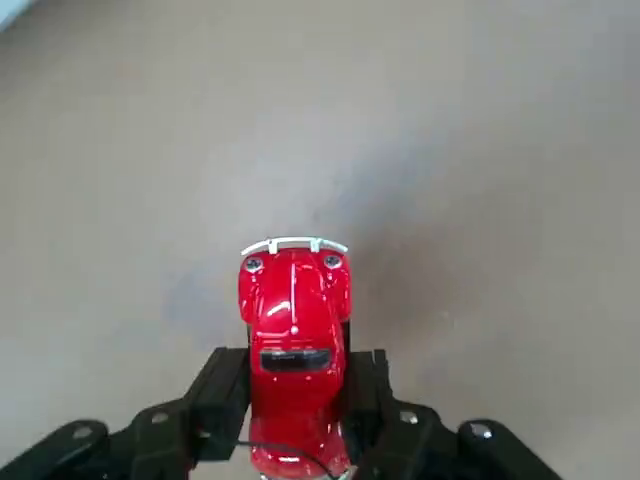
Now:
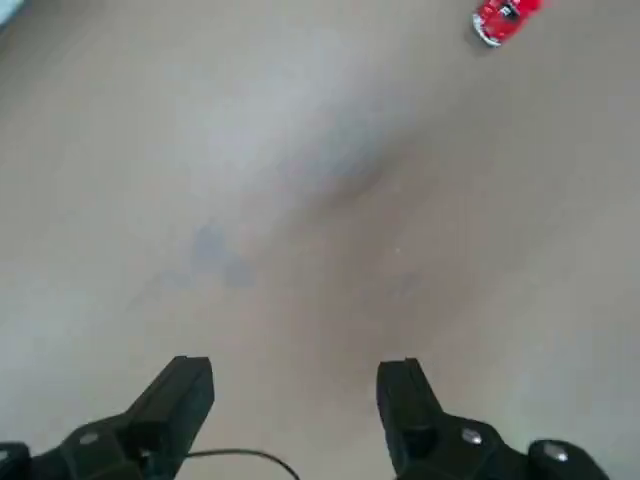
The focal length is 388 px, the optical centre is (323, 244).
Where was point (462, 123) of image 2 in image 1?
[511, 171]
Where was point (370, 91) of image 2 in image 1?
[400, 125]
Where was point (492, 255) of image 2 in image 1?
[546, 342]
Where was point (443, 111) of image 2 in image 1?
[488, 155]
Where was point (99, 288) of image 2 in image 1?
[42, 337]
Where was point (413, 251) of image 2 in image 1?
[442, 327]
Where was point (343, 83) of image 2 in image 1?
[368, 113]
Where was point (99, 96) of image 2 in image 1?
[82, 107]
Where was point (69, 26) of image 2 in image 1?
[62, 29]
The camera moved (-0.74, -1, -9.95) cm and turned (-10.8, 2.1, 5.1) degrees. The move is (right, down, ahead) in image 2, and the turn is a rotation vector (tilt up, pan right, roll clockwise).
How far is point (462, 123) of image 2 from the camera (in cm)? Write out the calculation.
In image 1: (511, 171)
Lens distortion: small
Without the rotation = (511, 171) rotated by (10.8, -2.1, -5.1) degrees = (493, 77)
Shift in y = 77 - 123 = -46 px
Pixels from centre = 77 - 244 = -167 px
Depth = (focal length * move down - pixels from centre * move ahead) / shift = (388 * (-1) - (-167) * (-9.95)) / (-46) = (-388 - 1661.65) / (-46) = -2049.65 / (-46) = 44.6 cm
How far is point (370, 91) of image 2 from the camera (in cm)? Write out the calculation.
In image 1: (400, 125)
Lens distortion: small
Without the rotation = (400, 125) rotated by (10.8, -2.1, -5.1) degrees = (376, 34)
Shift in y = 34 - 91 = -57 px
Pixels from centre = 34 - 244 = -210 px
Depth = (focal length * move down - pixels from centre * move ahead) / shift = (388 * (-1) - (-210) * (-9.95)) / (-57) = (-388 - 2089.5) / (-57) = -2477.5 / (-57) = 43.5 cm
